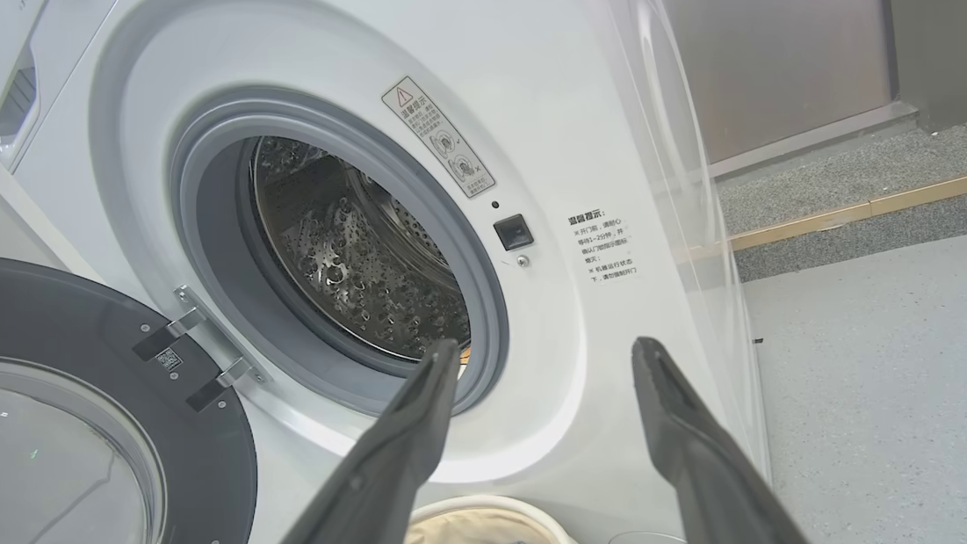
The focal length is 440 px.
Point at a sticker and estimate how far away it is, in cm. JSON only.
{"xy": [406, 99], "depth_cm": 26.5}
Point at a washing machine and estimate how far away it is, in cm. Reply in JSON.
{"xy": [484, 190], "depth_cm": 28.7}
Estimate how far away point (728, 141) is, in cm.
106.1
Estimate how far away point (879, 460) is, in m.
0.528
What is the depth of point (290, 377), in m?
0.504
